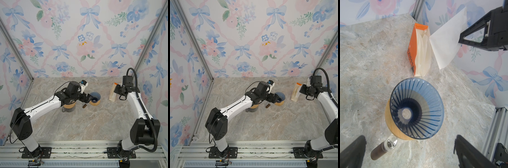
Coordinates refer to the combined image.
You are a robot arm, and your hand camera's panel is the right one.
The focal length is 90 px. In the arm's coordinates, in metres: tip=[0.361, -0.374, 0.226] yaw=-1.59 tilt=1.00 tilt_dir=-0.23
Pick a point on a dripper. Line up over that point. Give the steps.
Dripper: pixel (416, 109)
Spot straight below the gripper: (393, 140)
Gap right in the picture ≈ 0.047 m
Gap up in the picture ≈ 0.058 m
Picture right, in the arm's axes = (cos(yaw), sin(yaw)) = (cos(-1.59), sin(-1.59)) = (-0.019, -1.000)
Picture up, in the arm's axes = (-sin(yaw), cos(yaw)) = (1.000, -0.019)
Move = gap right × picture right + gap up × picture up = 0.047 × (-0.019, -1.000) + 0.058 × (1.000, -0.019) = (0.057, -0.048) m
New position = tip + move = (0.361, -0.374) + (0.057, -0.048) = (0.418, -0.422) m
Length of the move = √(0.057² + (-0.048)²) = 0.075 m
Lined up to begin with (within 0.02 m)? 0.075 ≥ 0.02, so no
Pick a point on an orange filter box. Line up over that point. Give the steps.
Orange filter box: pixel (418, 51)
Spot straight below the gripper: (393, 140)
Gap right in the picture ≈ 0.069 m
Gap up in the picture ≈ 0.260 m
Picture right, in the arm's axes = (cos(yaw), sin(yaw)) = (cos(-1.59), sin(-1.59)) = (-0.019, -1.000)
Picture up, in the arm's axes = (-sin(yaw), cos(yaw)) = (1.000, -0.019)
Move = gap right × picture right + gap up × picture up = 0.069 × (-0.019, -1.000) + 0.260 × (1.000, -0.019) = (0.259, -0.074) m
New position = tip + move = (0.361, -0.374) + (0.259, -0.074) = (0.620, -0.448) m
Length of the move = √(0.259² + (-0.074)²) = 0.269 m
Lined up to begin with (within 0.02 m)? 0.269 ≥ 0.02, so no
